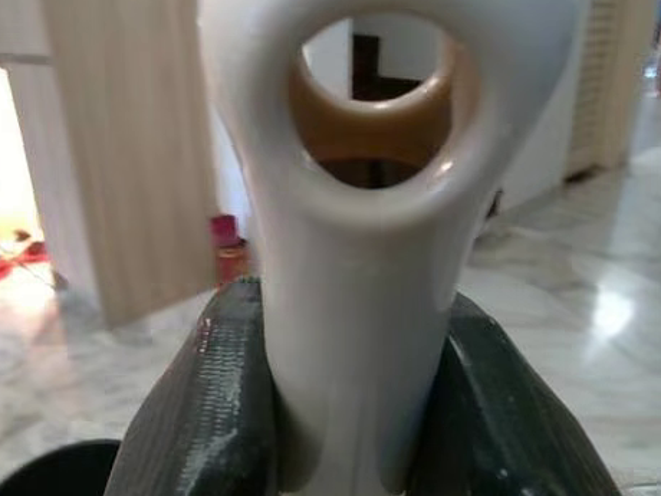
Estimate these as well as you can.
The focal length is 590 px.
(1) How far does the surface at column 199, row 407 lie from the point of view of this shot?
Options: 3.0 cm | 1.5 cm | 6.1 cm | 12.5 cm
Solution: 6.1 cm
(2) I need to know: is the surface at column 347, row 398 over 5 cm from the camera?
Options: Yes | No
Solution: Yes
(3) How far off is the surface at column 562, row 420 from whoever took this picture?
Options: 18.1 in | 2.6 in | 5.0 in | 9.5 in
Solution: 2.6 in
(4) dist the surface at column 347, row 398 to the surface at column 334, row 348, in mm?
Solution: 7 mm
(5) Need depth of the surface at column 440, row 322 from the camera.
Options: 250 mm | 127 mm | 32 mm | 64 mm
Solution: 64 mm
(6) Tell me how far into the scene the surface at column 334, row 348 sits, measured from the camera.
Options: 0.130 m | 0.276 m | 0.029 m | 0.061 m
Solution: 0.061 m
